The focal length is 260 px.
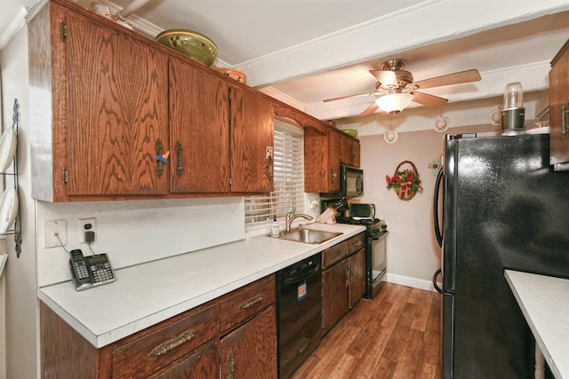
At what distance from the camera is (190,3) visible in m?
1.55

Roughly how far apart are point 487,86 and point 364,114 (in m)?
1.15

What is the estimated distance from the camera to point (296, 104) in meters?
3.33

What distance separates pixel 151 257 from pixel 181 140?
2.56 ft

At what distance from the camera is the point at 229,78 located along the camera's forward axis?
1771 millimetres

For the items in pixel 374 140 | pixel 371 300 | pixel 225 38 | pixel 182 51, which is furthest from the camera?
pixel 374 140

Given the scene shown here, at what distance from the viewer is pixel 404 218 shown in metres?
3.67

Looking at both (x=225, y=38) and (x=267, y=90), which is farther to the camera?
(x=267, y=90)

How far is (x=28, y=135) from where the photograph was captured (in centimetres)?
126

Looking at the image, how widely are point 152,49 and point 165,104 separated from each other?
28 centimetres

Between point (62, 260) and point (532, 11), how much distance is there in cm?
273

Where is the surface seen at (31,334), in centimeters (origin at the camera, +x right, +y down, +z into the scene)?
(-126, 72, 130)

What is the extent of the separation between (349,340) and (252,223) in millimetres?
1392

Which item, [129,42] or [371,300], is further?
[371,300]

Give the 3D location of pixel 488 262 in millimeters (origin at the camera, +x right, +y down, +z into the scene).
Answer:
(1199, 428, 1529)

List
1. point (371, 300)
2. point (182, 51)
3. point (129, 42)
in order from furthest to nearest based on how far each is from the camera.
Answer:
point (371, 300), point (182, 51), point (129, 42)

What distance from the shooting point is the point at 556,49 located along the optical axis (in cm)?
206

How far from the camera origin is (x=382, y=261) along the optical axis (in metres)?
3.60

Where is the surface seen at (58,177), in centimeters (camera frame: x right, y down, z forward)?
(-93, -5, 106)

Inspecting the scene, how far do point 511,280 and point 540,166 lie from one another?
653mm

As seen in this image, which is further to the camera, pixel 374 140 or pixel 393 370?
pixel 374 140

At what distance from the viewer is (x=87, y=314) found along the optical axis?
0.99m

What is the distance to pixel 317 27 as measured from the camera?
5.96ft
